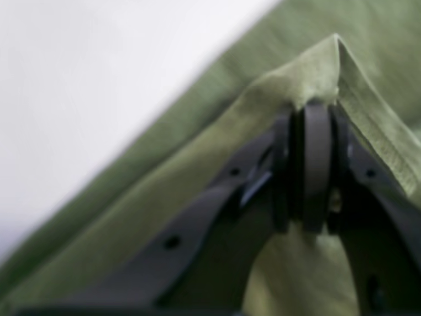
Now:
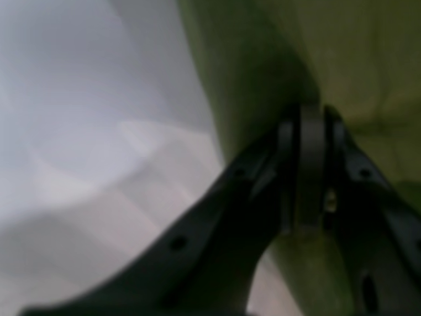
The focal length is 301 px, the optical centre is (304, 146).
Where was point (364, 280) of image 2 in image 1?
on the gripper
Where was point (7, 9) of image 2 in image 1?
out of view
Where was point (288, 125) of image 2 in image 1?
on the gripper
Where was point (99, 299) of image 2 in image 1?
on the gripper
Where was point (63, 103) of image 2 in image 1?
out of view
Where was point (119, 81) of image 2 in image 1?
out of view
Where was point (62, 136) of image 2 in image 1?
out of view
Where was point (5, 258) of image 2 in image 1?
out of view
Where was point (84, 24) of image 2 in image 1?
out of view
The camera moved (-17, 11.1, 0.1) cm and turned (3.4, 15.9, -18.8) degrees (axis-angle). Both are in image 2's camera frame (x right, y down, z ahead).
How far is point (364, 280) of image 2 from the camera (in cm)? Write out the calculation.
Same point in image 1: it moves with the camera, so can't triangulate
Depth ≈ 8.2 cm
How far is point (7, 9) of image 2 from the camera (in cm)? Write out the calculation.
Same point in image 1: out of view, so can't triangulate
Depth ≈ 8.0 cm
